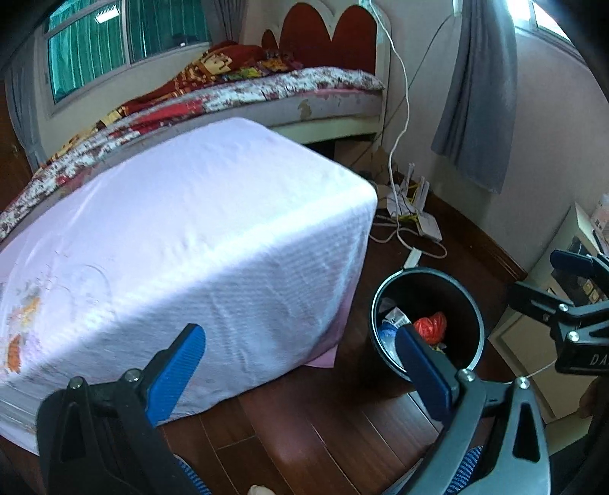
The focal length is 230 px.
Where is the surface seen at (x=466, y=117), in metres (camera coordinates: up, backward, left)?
(0.454, -0.493, -0.542)

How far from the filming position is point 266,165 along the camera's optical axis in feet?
1.057

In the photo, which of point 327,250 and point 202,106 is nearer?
point 327,250

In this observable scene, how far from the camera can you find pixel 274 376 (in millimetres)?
479

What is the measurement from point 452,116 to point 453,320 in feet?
2.092

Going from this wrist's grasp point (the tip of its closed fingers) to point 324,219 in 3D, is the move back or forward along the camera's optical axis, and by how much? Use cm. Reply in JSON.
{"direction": "forward", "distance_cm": 11.4}

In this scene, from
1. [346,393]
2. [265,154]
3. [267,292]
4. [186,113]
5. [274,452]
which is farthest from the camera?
[186,113]

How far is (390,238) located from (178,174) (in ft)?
2.460

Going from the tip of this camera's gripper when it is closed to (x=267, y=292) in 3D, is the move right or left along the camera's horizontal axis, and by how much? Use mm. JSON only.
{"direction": "left", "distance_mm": 34}

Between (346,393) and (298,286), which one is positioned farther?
(346,393)

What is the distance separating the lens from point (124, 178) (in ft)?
1.267

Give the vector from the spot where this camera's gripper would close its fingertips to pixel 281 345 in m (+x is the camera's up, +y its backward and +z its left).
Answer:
(-0.115, -0.254, 0.027)

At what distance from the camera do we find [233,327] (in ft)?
0.898

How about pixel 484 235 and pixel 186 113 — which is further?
pixel 484 235

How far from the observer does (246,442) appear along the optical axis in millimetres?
408

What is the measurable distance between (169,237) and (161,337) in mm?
112

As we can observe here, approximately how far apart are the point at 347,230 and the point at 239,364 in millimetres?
271

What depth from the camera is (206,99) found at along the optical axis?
0.567 meters

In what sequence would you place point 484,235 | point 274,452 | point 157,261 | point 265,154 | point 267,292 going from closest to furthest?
point 157,261 < point 267,292 < point 265,154 < point 274,452 < point 484,235

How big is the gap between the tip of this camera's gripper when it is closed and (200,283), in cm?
11.8

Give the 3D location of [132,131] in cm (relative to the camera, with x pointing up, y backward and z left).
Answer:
(38.3, -49.0, 49.7)

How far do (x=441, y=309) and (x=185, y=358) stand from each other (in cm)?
52.5

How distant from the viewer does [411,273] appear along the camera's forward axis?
428 millimetres

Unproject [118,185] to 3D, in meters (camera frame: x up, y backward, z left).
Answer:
(0.154, -0.363, 0.372)

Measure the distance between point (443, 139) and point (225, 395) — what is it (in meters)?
0.977

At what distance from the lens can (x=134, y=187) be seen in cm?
34.0

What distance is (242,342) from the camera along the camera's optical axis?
0.309 meters
